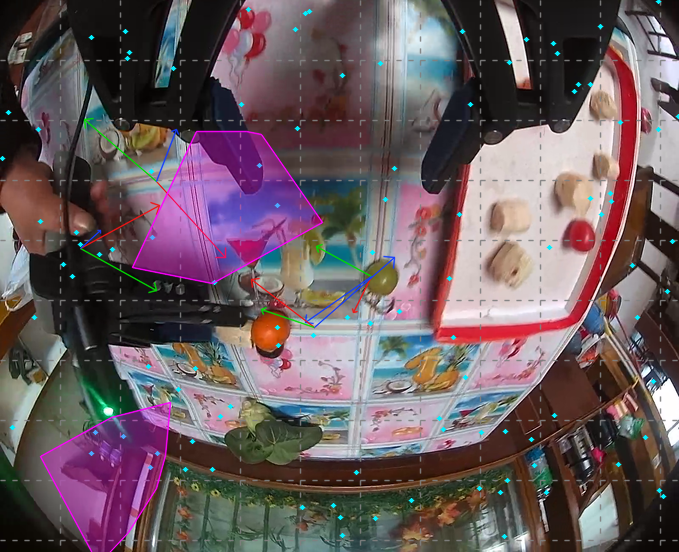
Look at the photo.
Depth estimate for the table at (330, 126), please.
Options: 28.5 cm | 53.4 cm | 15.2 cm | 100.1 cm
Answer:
15.2 cm
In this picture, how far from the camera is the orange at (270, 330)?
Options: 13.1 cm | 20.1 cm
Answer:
20.1 cm
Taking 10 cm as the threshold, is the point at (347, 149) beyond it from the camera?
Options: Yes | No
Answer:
Yes
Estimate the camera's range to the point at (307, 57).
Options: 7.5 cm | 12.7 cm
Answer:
12.7 cm
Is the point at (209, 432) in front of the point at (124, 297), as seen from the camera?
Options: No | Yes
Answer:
No
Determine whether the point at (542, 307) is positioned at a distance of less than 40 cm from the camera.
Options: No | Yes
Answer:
Yes
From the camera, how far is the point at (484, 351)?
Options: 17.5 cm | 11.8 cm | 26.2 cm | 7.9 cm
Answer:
26.2 cm
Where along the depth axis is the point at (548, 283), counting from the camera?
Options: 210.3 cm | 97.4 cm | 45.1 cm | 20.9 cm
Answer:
20.9 cm
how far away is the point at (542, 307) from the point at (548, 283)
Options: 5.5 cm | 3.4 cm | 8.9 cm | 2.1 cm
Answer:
3.4 cm
